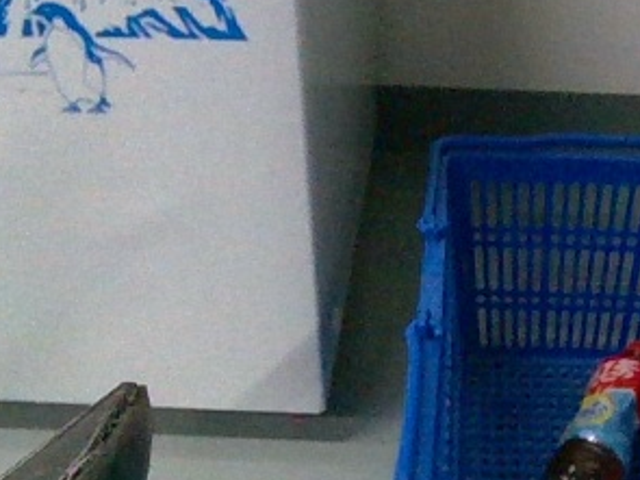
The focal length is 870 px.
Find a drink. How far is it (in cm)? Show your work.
Pixel: (599, 431)
Opposite edges: (573, 418), (633, 442)
Apparent size = sqrt((633 - 573)^2 + (442 - 418)^2) = 65 px
Actual size: about 5.6 cm
Distance = focal length * actual size / apparent size = 870 * 5.6 / 65 = 75.0 cm
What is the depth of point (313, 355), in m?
0.75
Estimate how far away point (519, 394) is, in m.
0.86
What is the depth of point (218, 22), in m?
0.59
